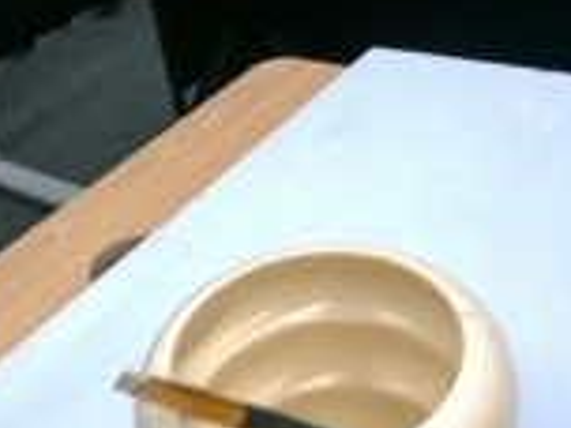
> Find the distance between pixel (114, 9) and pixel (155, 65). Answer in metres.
Estimated: 0.57 metres.
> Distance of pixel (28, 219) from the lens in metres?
Close to 1.73 metres.
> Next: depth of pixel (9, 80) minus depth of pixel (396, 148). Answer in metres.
About 1.92 metres further away.
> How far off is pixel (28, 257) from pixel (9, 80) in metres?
2.08 metres or so.
